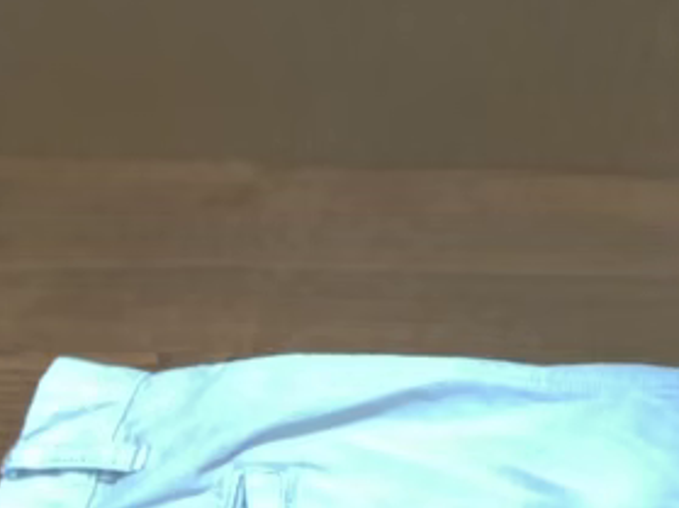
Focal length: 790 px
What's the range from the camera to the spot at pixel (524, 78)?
~22.7 inches

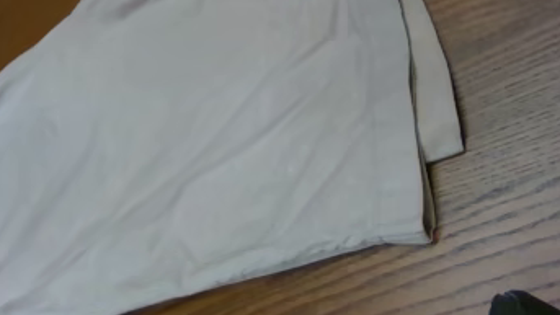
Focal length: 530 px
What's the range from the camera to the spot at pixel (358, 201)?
~12.6 inches

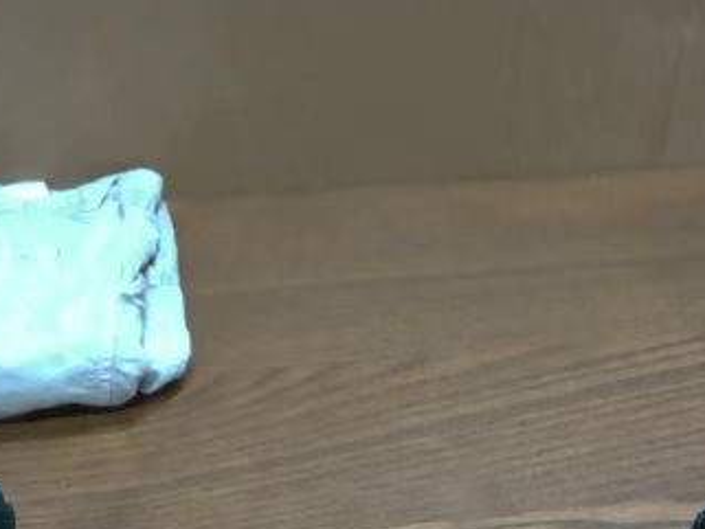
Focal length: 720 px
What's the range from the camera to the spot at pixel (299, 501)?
~12.4 inches

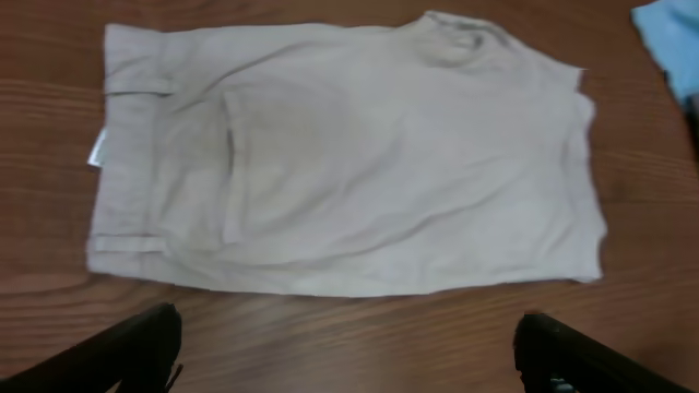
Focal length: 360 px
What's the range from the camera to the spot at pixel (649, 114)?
~21.5 inches

